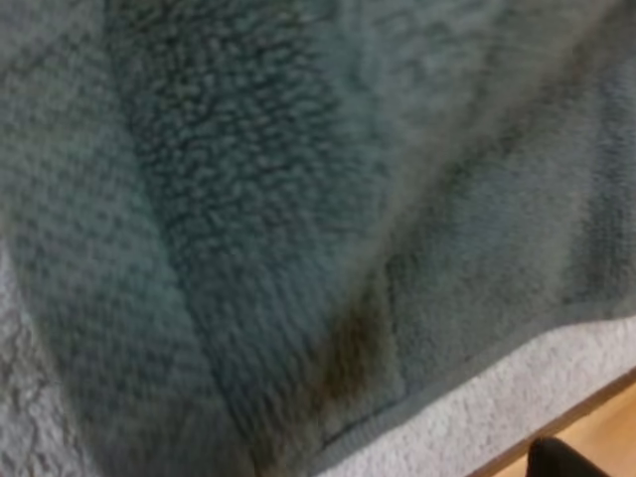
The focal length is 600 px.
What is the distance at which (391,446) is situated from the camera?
149mm

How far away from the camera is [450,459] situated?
168 mm

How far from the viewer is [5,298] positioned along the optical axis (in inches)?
3.31

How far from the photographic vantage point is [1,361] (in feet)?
0.287

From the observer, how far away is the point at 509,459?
187mm

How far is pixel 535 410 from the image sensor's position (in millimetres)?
185

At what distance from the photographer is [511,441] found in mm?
184

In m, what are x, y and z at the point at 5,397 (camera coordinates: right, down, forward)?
(-0.048, 0.022, 0.090)

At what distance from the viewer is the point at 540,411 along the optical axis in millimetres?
187

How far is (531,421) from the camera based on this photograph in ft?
0.610

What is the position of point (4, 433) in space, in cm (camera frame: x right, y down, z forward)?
(-4.9, 2.8, 9.2)

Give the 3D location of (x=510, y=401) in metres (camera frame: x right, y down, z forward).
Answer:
(0.051, 0.044, 0.174)
